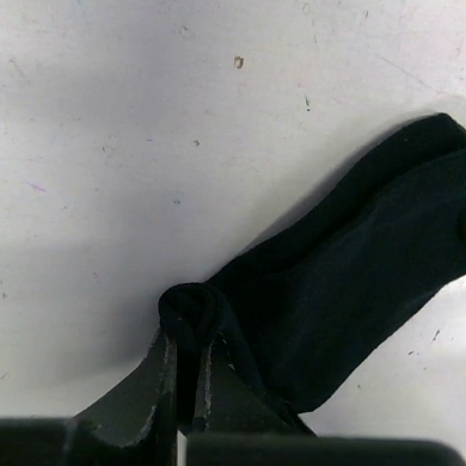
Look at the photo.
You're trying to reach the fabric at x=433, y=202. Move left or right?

Right for the fabric at x=433, y=202.

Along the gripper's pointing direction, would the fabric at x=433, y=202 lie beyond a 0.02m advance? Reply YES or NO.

YES

